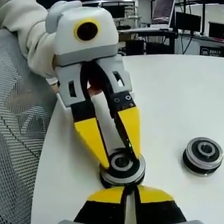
- How far back from the lens is the spot at (164, 95) (centimeters)? Answer in JSON.
- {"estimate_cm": 27.1}
- Tell me: the spot at (66, 81) or the spot at (107, 0), which is nearer the camera? Answer in JSON.
- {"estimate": "spot at (66, 81)"}
- How far is the spot at (157, 147) from me, looking through this camera (centimeters)? Answer in JSON.
- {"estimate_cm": 16.4}
- What's the camera depth reading for the spot at (144, 123) (centimeters)? Answer in JSON.
- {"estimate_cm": 20.4}
- How far away does the spot at (91, 49) sit from the point where this was shot (centimeters)? Answer in JSON.
- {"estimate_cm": 16.3}
- How far are the spot at (91, 49) and the spot at (66, 81) from each other (centimeters)? Answer in JSON.
- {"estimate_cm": 4.6}
